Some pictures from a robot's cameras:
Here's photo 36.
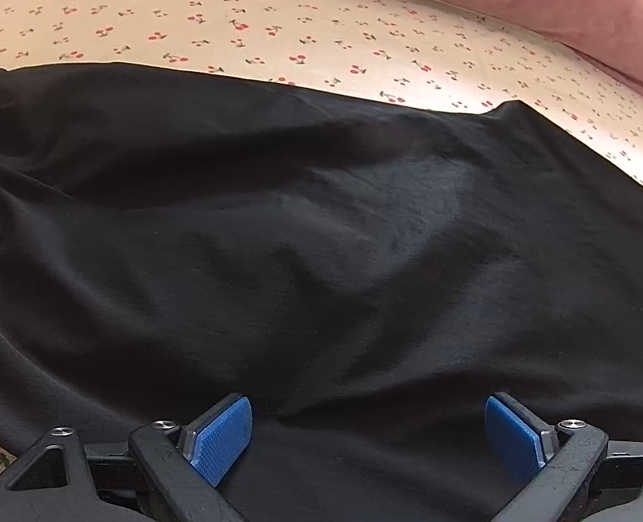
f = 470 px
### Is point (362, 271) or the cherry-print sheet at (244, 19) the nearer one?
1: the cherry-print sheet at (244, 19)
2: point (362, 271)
2

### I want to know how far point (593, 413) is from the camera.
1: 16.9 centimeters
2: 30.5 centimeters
1

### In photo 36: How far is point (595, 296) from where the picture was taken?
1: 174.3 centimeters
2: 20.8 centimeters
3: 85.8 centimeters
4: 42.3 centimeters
2

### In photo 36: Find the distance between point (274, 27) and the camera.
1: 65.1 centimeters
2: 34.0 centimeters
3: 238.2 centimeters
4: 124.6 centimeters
2

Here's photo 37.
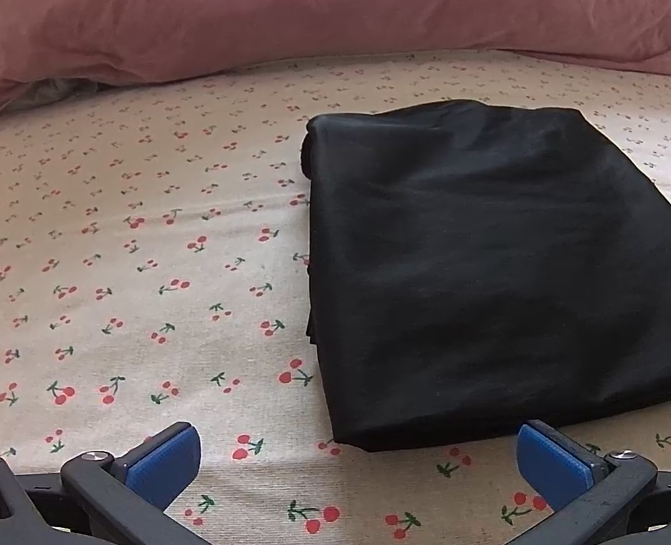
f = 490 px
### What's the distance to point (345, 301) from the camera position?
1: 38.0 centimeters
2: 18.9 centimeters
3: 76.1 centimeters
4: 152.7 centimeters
2

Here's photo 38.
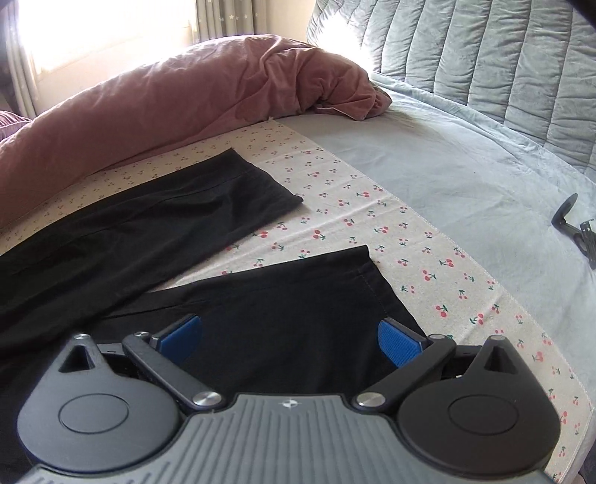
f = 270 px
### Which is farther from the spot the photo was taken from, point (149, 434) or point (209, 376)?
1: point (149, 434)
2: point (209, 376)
2

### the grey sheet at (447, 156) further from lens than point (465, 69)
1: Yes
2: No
2

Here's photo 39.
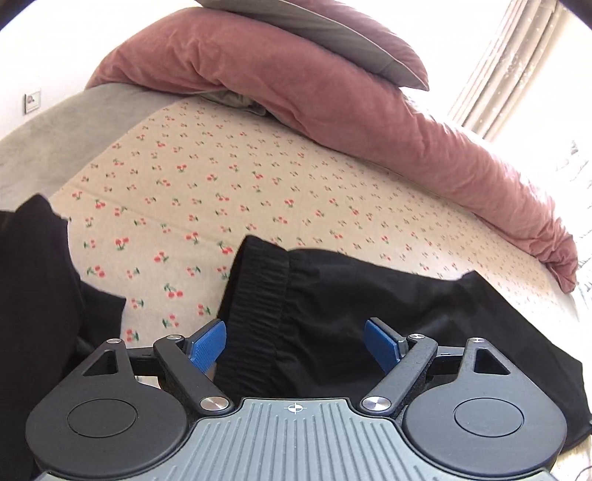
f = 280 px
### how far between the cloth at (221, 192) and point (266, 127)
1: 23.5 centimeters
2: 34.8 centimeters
1

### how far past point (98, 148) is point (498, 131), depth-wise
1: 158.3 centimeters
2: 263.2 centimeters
1

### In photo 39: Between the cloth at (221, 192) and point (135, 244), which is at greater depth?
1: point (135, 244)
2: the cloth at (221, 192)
2

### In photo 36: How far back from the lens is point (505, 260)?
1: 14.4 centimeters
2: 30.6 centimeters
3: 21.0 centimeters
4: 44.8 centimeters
3

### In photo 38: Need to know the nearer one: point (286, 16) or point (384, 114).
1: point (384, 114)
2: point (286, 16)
1

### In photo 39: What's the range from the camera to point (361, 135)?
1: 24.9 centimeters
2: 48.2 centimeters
2

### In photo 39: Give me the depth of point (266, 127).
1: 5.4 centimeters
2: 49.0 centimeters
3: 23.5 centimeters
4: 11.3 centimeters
2

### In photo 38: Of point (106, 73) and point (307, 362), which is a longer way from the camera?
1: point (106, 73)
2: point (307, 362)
1

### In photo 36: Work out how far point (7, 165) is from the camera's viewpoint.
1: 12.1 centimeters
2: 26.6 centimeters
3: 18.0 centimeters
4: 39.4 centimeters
3

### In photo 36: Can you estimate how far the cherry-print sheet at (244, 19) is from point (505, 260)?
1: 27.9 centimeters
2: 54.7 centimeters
1

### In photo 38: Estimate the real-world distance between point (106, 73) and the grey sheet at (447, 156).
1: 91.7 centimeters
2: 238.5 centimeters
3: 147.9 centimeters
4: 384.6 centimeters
2

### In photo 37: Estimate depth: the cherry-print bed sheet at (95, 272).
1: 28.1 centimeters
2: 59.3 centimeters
1

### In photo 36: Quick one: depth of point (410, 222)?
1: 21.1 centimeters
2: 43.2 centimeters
1

